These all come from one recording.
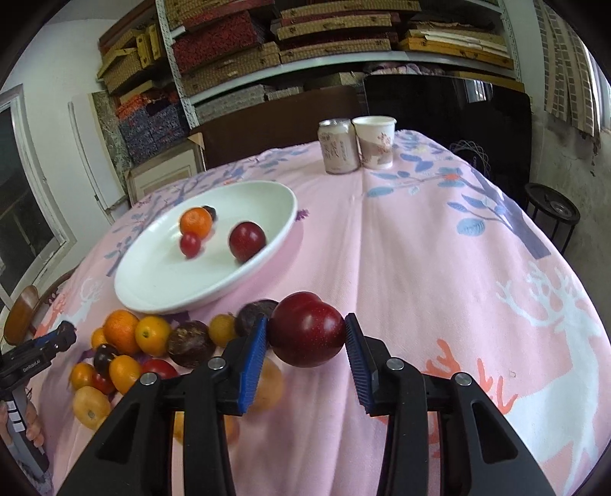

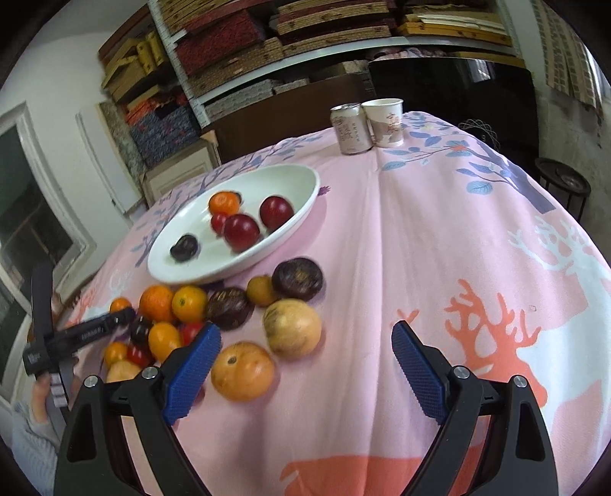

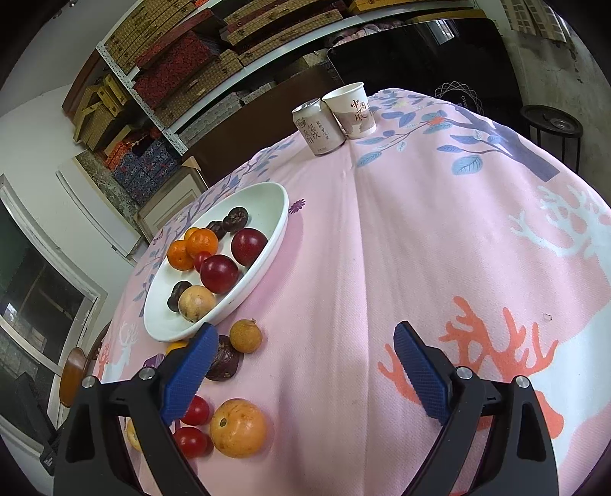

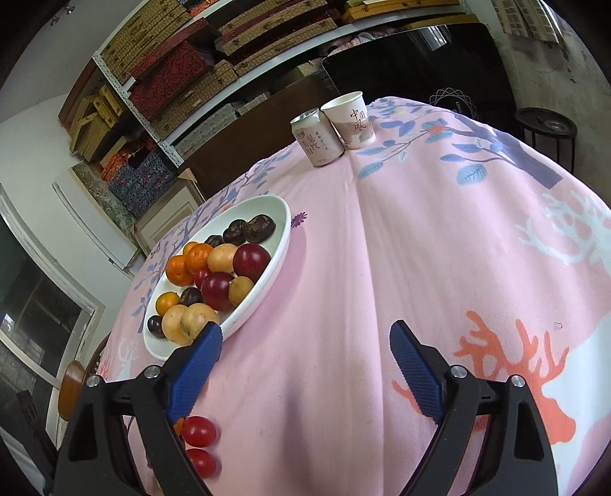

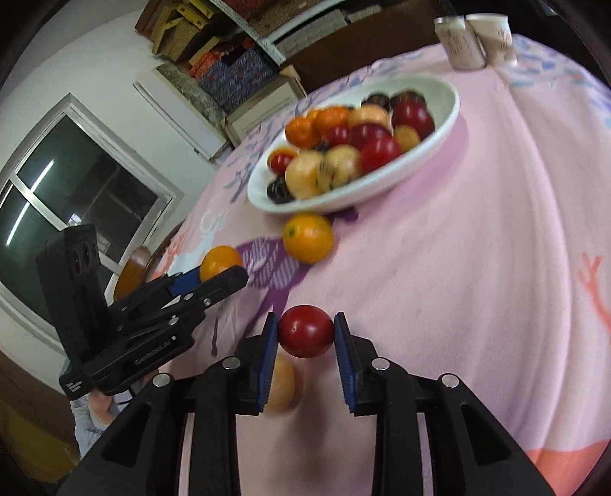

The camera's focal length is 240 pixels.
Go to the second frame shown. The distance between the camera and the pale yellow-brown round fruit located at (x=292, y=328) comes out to 13.4 centimeters.
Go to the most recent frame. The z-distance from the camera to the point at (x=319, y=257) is 16.6 centimeters.
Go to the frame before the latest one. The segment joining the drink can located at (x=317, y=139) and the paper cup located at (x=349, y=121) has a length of 6.0 centimeters.
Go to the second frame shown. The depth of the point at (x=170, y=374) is 6.8 centimeters.
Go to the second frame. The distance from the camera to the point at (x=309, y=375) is 13.7 centimeters.
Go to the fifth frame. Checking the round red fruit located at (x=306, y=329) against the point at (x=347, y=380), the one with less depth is the point at (x=347, y=380).
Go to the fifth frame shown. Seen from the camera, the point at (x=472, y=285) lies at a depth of 10.0 centimeters.
